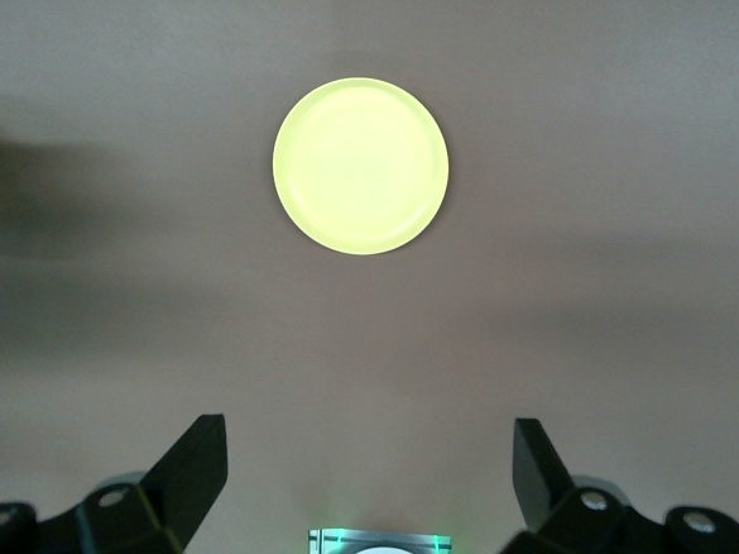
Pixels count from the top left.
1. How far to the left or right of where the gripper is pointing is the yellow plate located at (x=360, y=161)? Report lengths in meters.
left: 0.036
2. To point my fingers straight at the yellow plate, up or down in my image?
up
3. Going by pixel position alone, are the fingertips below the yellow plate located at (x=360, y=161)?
yes
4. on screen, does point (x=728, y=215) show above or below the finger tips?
above
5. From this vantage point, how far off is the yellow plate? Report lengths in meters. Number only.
0.522
